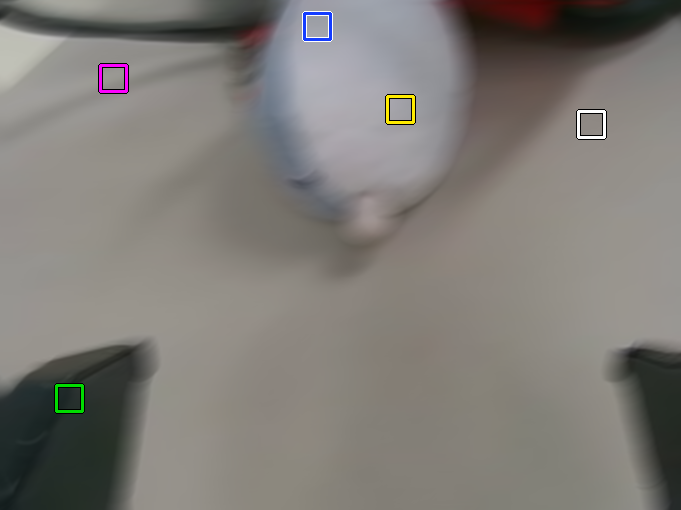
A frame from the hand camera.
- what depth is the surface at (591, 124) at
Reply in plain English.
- The depth is 10 inches.
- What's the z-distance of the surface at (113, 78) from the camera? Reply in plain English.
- About 14 inches from the camera.
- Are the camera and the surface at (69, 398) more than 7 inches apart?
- Nope.
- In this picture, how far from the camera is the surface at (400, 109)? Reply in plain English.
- Looks like 8 inches.
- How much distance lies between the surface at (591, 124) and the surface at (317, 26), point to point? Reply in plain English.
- That's roughly 4 inches.
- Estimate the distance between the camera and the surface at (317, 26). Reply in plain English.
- Somewhere near 8 inches.
